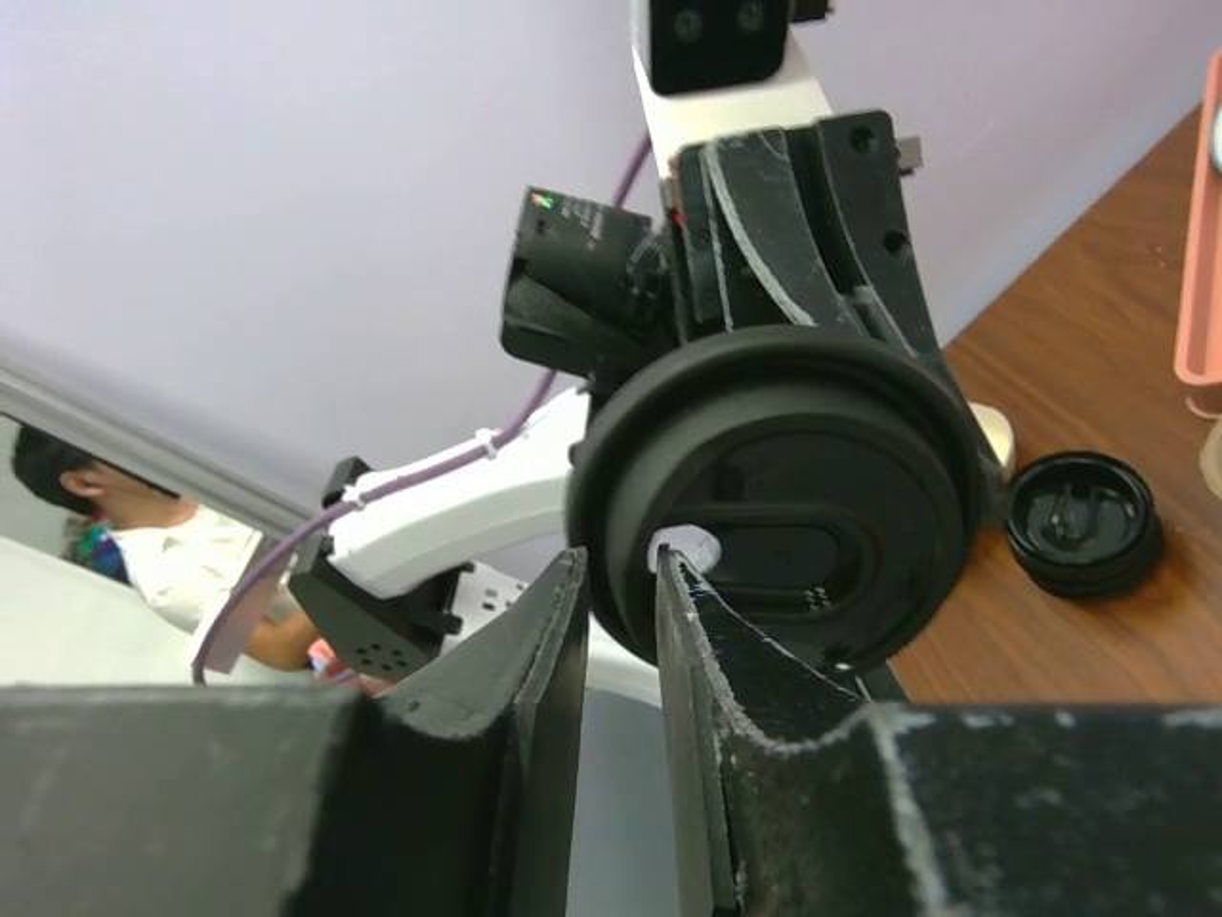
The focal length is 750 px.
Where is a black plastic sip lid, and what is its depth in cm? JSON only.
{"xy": [1083, 530], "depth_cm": 49.7}
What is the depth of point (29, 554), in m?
2.730
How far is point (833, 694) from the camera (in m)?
0.079
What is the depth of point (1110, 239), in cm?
65.8
